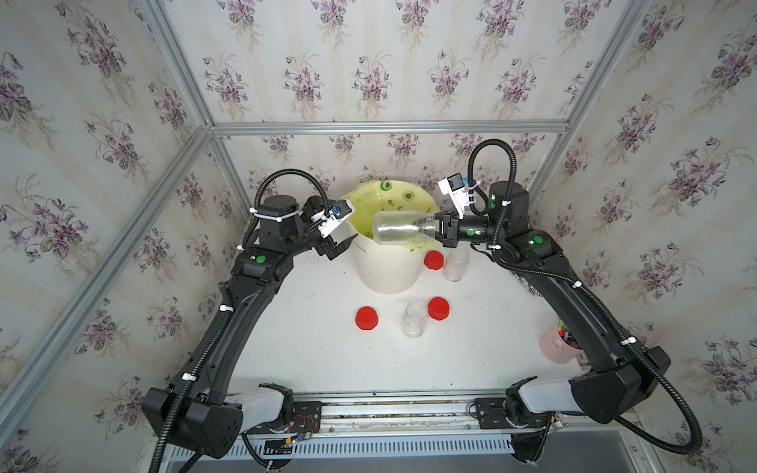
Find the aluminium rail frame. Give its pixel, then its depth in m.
(412, 422), 0.742 m
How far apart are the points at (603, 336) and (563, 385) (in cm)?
15.3
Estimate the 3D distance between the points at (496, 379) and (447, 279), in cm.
34.1
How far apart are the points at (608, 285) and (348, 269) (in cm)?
80.9
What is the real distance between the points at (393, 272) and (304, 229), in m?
0.355
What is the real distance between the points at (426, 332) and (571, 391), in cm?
44.5
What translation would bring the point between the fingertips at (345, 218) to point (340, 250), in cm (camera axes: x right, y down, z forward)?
-0.2, 7.5, -6.5
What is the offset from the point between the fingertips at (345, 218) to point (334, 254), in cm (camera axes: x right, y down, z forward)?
-1.7, 8.5, -5.1
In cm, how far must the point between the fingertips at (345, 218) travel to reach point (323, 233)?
10.5
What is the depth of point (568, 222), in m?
1.026
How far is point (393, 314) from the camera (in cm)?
93.3
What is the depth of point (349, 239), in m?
0.649
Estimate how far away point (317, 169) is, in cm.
112.3
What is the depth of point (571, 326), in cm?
51.1
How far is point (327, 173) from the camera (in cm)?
114.0
